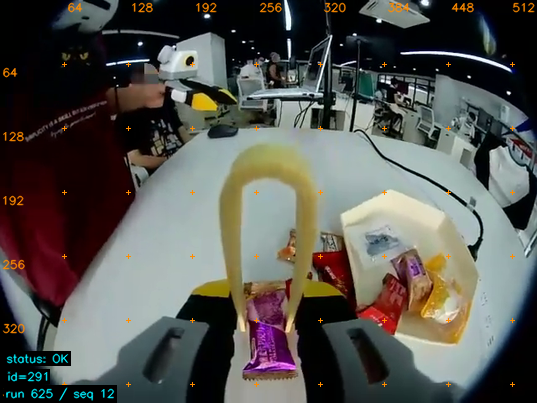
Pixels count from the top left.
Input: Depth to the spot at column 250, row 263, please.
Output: 17.1 cm
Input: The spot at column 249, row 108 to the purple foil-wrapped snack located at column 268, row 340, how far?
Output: 291.7 cm
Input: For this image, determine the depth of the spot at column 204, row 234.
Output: 20.5 cm
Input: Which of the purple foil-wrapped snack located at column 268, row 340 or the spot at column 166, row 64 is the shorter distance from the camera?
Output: The purple foil-wrapped snack located at column 268, row 340
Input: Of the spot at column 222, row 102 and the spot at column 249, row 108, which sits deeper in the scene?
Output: The spot at column 249, row 108
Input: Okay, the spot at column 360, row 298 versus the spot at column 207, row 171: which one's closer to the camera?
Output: The spot at column 360, row 298
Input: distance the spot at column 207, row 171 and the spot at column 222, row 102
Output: 14.2 cm
